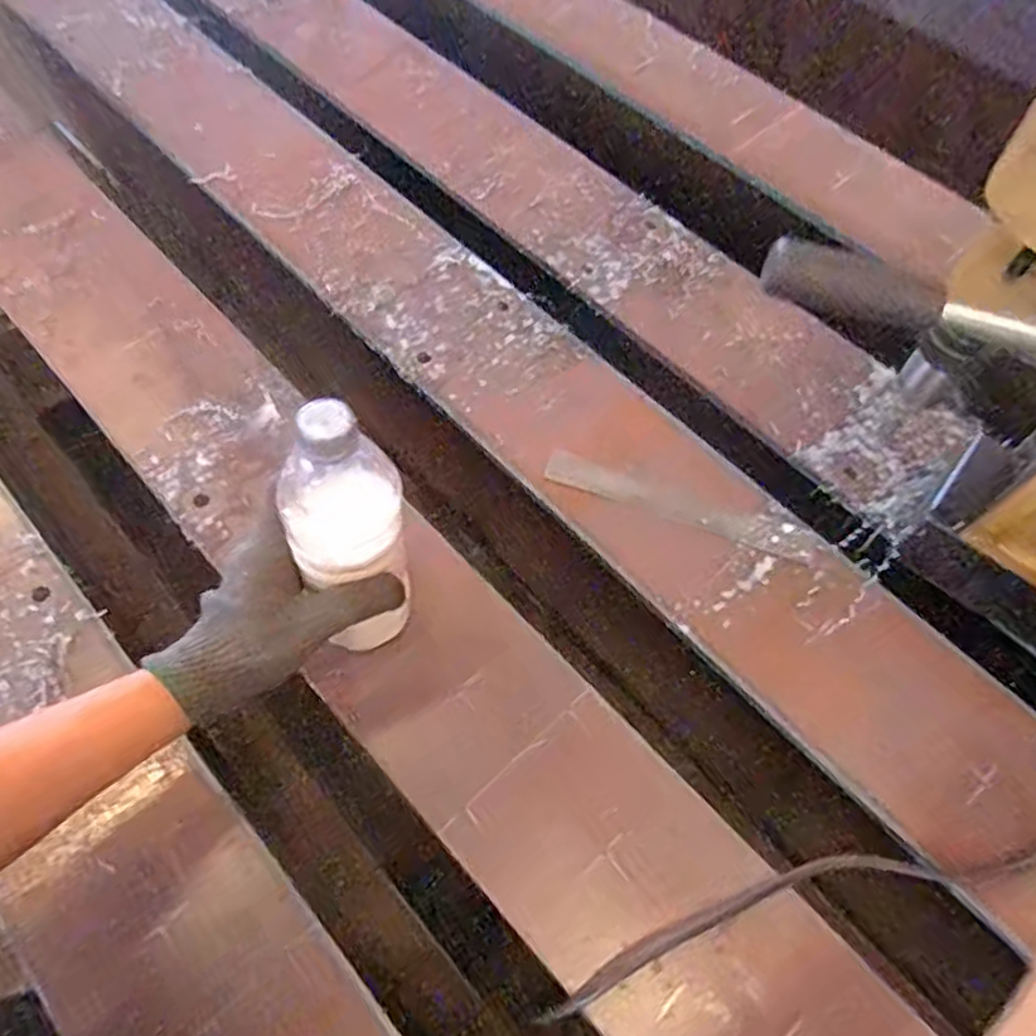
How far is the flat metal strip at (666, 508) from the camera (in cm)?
64.8
